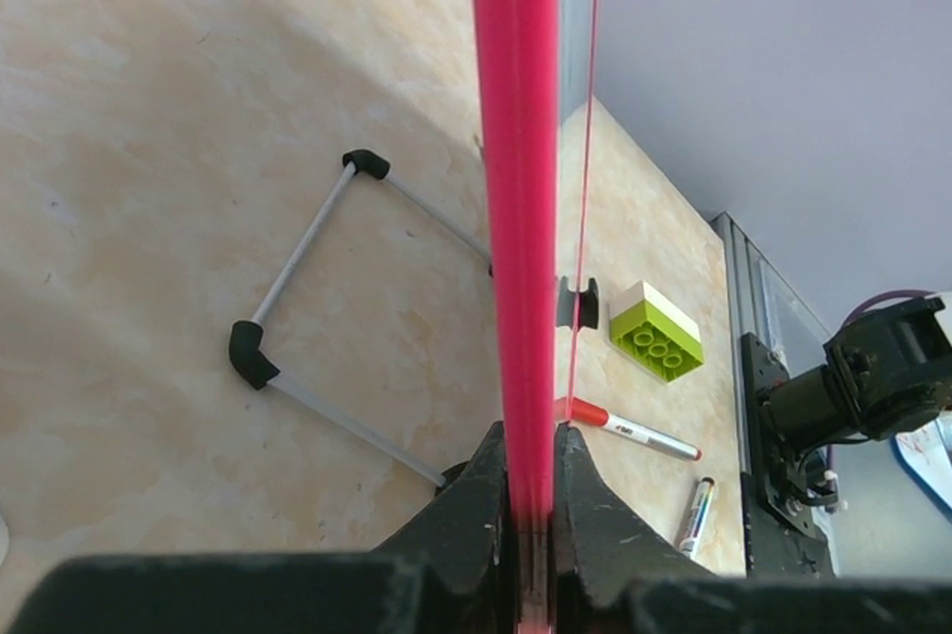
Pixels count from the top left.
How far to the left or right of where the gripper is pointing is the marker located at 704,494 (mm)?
right 111 mm
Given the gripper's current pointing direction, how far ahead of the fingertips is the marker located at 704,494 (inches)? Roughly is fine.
5 in
